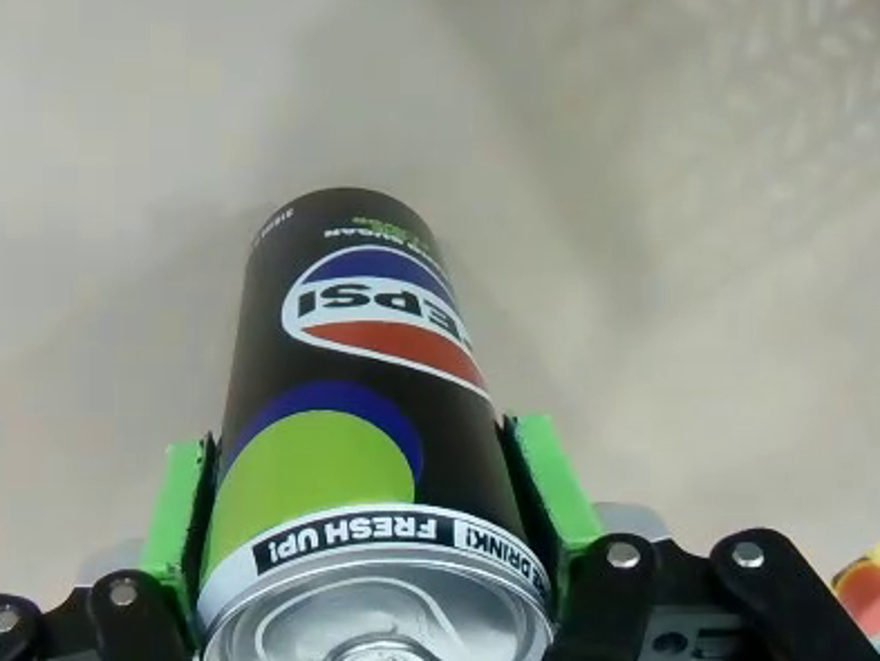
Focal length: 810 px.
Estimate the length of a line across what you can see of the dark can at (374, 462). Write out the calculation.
Real size ≈ 4.5 cm
Edges: (220, 462), (504, 462)
Size in pixels = 504 − 220 = 284 px
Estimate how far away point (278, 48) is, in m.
0.229
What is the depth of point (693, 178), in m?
0.241
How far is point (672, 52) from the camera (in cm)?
22.9
